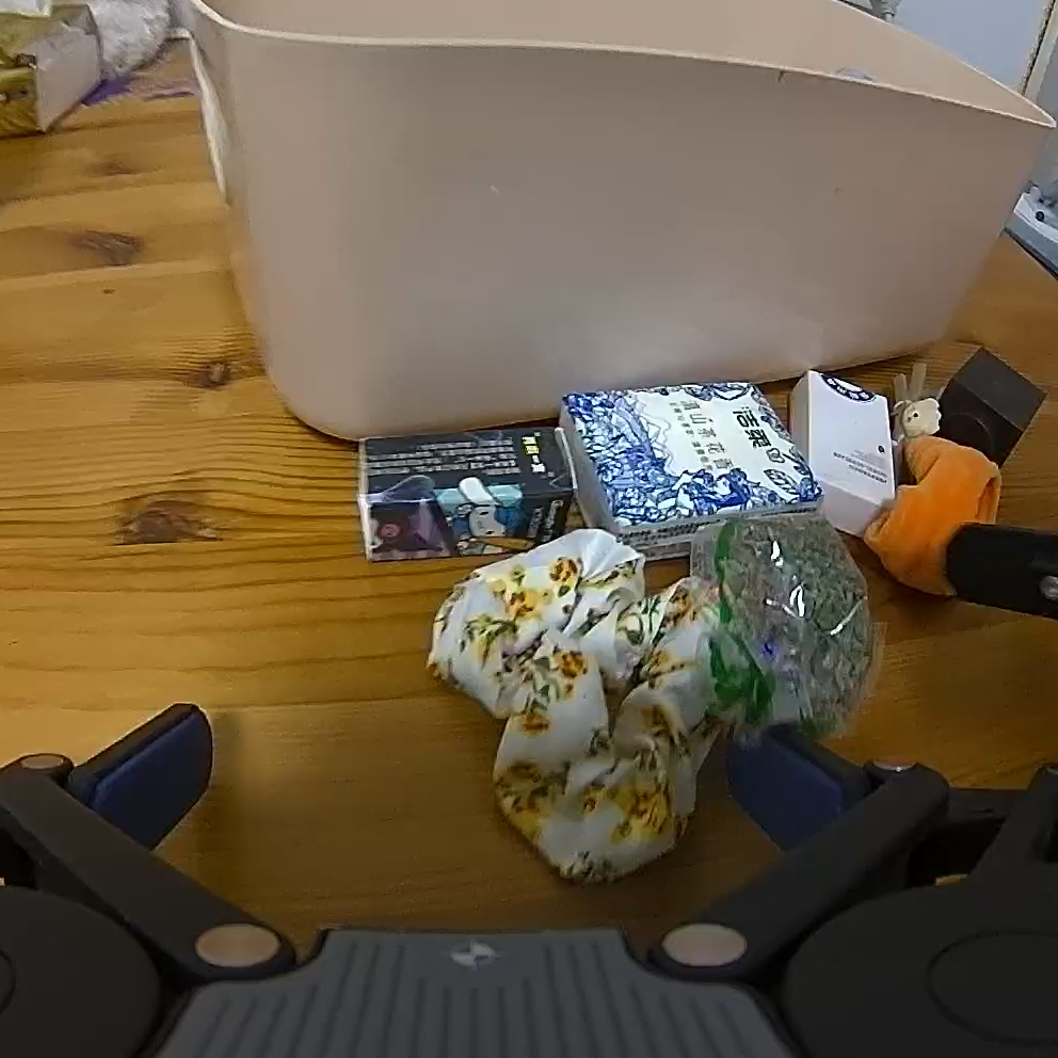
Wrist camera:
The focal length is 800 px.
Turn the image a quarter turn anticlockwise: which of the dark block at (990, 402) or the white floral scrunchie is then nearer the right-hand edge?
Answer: the white floral scrunchie
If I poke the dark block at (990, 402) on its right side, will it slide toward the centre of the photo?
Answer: yes
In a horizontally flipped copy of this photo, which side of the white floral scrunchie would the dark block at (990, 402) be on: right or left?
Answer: left
